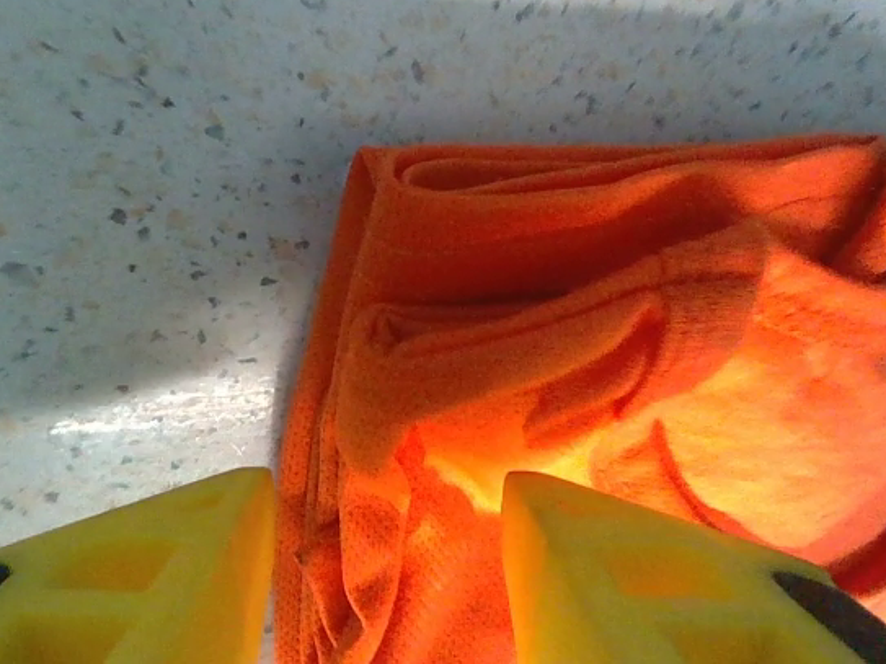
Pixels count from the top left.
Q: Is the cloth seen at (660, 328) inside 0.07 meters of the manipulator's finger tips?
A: Yes
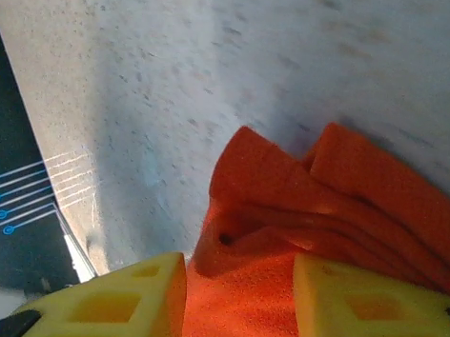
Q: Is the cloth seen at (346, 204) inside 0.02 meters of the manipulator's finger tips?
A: No
